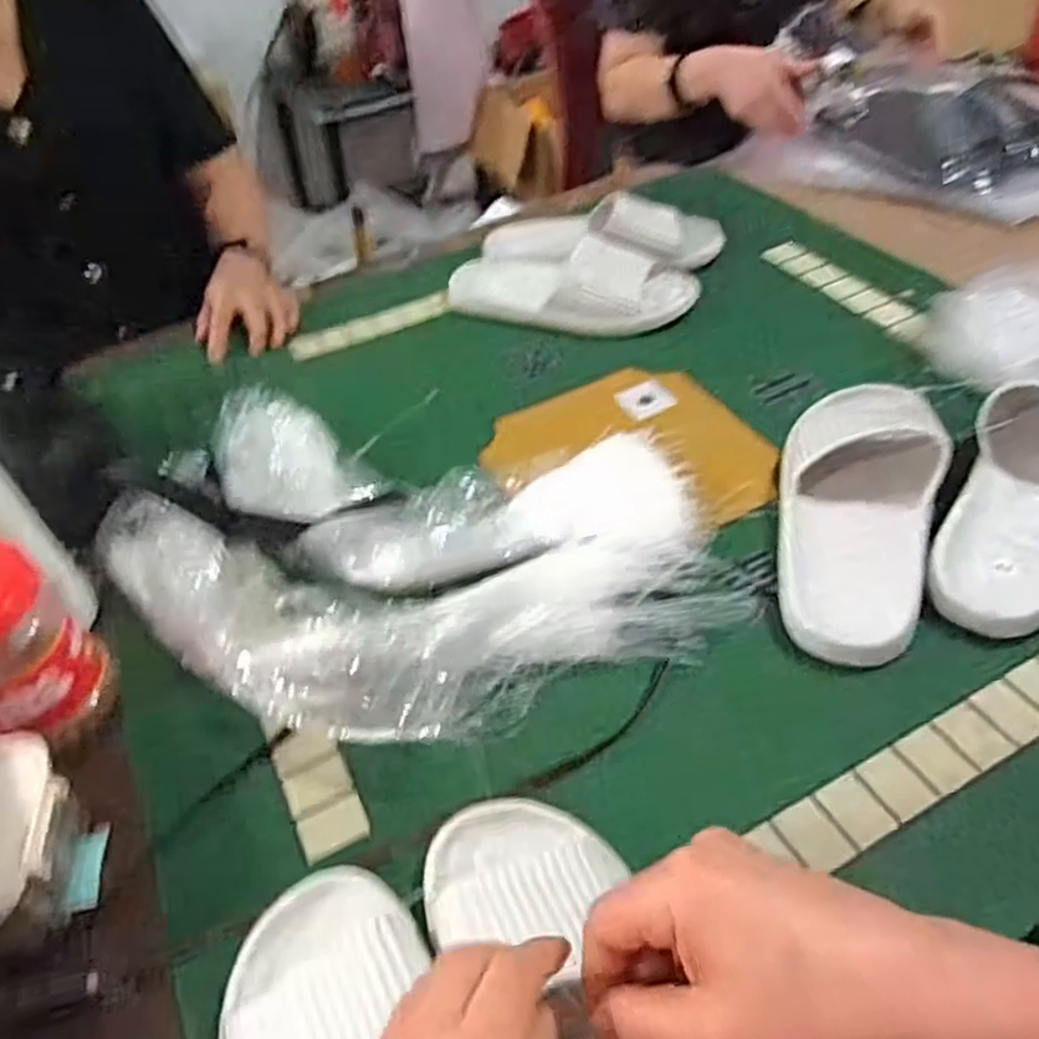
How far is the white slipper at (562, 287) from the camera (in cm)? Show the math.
Edges: (464, 264), (694, 306)
Actual size parallel to the image plane ≈ 24.9 cm
Size in pixels = √((694 − 464)² + (306 − 264)²) = 234 px
Focal length ≈ 810 px
Distance = focal length × actual size / size in pixels = 810 × 24.9 / 234 = 86.2 cm
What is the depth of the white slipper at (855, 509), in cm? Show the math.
Edges: (885, 383), (827, 664)
Actual size parallel to the image plane ≈ 21.1 cm
Size in pixels = √((885 − 827)² + (664 − 383)²) = 287 px
Distance = focal length × actual size / size in pixels = 810 × 21.1 / 287 = 59.6 cm
